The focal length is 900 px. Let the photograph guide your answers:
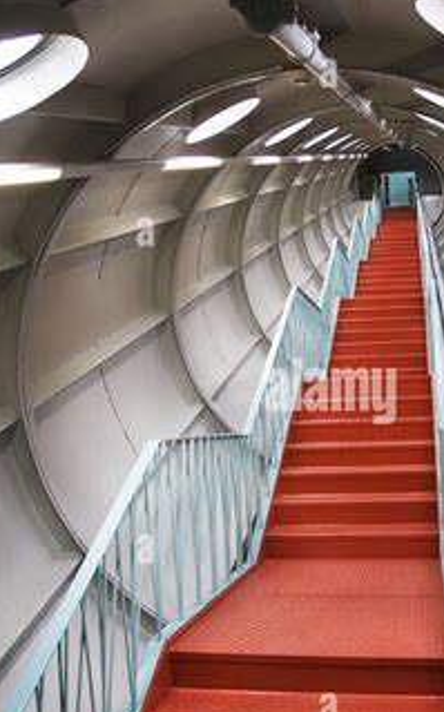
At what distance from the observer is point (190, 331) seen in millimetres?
9501

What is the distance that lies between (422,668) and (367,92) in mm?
4483

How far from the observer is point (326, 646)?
4576 millimetres

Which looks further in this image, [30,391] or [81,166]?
[30,391]

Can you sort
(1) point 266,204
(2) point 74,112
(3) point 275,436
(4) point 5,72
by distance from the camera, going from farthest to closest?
1. (1) point 266,204
2. (3) point 275,436
3. (2) point 74,112
4. (4) point 5,72

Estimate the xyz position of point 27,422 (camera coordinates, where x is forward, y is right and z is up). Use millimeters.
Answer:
(5794, -1193, -436)

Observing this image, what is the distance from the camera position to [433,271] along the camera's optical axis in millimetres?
10442

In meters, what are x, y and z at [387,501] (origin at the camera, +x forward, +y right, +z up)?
(6.54, 1.23, -1.08)

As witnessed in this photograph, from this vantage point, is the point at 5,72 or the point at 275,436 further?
the point at 275,436

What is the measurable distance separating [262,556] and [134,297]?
9.43 ft

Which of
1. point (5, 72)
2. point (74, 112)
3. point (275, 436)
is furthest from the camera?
point (275, 436)

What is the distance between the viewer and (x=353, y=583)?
5.72 m

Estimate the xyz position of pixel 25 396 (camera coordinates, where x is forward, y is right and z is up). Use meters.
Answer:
(5.78, -1.20, -0.27)

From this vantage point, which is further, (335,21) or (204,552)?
(204,552)

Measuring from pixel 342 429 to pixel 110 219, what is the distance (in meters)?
2.60

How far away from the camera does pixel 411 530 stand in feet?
20.7

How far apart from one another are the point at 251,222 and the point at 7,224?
7045 mm

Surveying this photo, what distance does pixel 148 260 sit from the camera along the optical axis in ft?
27.7

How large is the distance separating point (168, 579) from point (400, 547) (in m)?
1.92

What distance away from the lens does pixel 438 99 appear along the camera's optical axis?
5.69 metres

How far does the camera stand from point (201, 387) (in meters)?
9.19

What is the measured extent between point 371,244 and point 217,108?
13.5 m

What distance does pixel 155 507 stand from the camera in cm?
486
